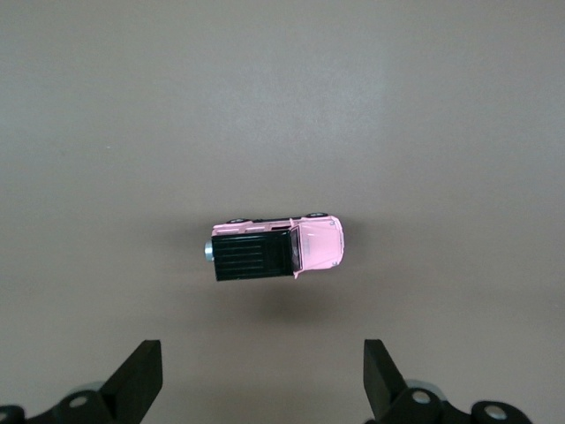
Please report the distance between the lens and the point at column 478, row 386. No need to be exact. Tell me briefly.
38 cm, roughly.

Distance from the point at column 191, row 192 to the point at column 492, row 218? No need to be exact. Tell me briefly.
About 31 cm apart.

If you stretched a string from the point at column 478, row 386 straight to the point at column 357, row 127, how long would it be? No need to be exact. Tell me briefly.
roughly 31 cm

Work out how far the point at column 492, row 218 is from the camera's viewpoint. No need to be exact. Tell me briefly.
Approximately 35 cm.

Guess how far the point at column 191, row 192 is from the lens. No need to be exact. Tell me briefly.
Roughly 35 cm.

